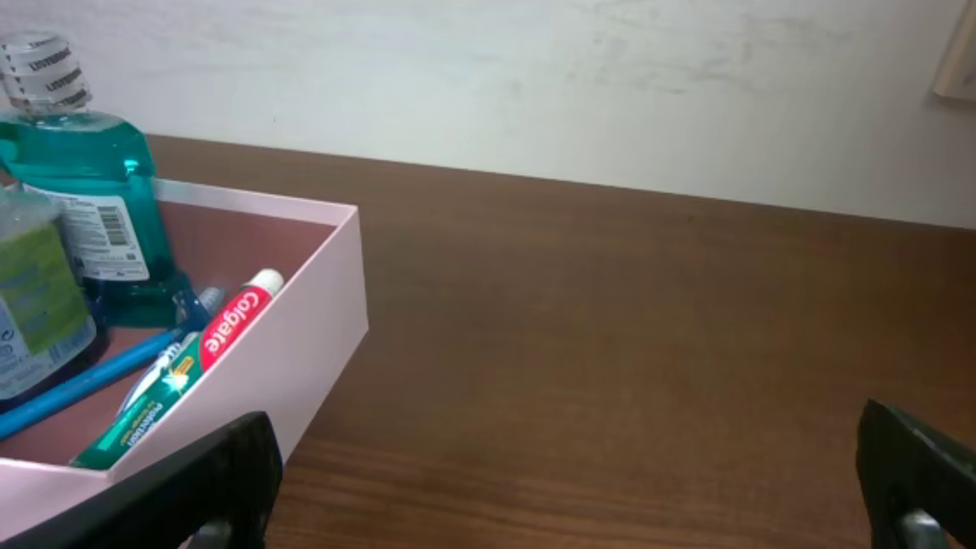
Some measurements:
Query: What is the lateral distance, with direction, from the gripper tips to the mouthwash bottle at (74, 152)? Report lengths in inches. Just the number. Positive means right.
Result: -9.8
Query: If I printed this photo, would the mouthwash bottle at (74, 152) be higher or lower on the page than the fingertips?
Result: higher
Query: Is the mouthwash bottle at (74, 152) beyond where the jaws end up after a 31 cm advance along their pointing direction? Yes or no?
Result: no
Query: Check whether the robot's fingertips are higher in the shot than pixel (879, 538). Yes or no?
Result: yes
